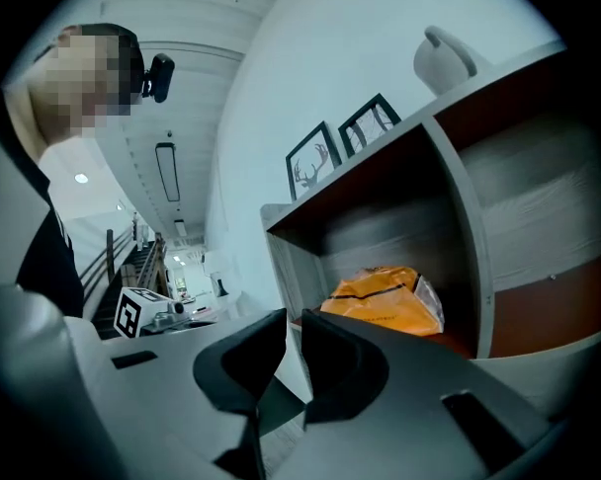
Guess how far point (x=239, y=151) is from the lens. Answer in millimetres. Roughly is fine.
781
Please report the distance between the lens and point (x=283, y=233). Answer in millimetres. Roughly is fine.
341
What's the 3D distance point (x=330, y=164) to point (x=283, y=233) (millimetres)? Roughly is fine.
183
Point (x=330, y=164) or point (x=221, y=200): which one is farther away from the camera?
point (x=221, y=200)
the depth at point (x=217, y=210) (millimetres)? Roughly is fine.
1527
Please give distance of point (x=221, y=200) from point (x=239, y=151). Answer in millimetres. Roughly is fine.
667
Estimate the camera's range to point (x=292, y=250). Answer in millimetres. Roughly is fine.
345
